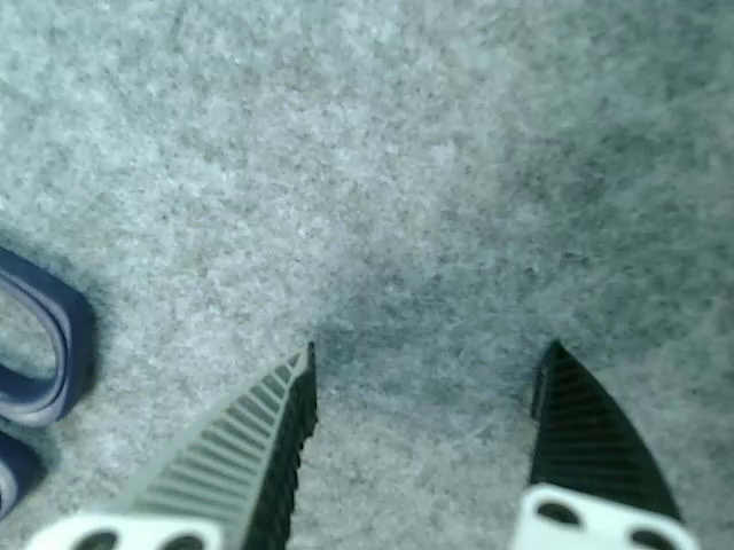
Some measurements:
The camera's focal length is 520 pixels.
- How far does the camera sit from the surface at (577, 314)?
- around 13.8 cm
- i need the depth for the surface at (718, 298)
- around 13.4 cm
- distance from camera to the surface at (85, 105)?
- around 13.0 cm
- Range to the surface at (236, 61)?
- around 12.4 cm
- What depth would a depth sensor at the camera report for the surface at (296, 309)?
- around 14.3 cm
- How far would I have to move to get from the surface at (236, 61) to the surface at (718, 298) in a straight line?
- around 13.5 cm
